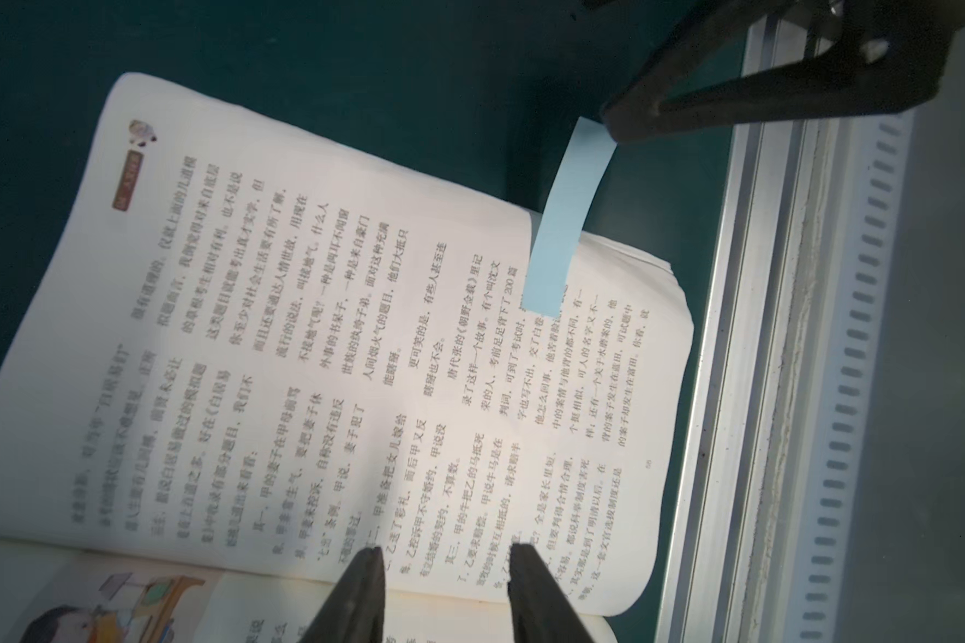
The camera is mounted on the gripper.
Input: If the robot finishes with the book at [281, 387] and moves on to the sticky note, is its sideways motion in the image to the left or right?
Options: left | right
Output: right
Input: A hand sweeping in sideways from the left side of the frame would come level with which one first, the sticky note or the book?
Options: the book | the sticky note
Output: the book
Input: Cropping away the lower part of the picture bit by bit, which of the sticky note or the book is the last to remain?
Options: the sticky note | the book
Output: the sticky note
